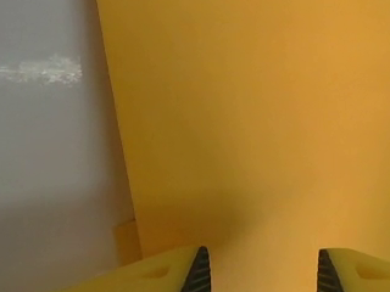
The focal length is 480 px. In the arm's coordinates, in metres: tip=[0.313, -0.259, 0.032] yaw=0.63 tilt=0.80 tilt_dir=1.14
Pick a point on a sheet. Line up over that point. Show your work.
Sheet: pixel (248, 43)
Going straight down, the gripper lands at: (205, 239)
Error right in the picture ≈ 0.015 m
Error up in the picture ≈ 0.044 m
Picture right, in the arm's axes = (cos(yaw), sin(yaw)) = (cos(0.63), sin(0.63)) = (0.808, 0.589)
Picture up, in the arm's axes = (-sin(yaw), cos(yaw)) = (-0.589, 0.808)
Move = error right · picture right + error up · picture up = 0.015 · (0.808, 0.589) + 0.044 · (-0.589, 0.808) = (-0.014, 0.044) m
New position = tip + move = (0.313, -0.259) + (-0.014, 0.044) = (0.299, -0.215) m
Distance to move = √((-0.014)² + 0.044²) = 0.046 m
Lined up before the move (within 0.02 m)? 0.046 ≥ 0.02, so no
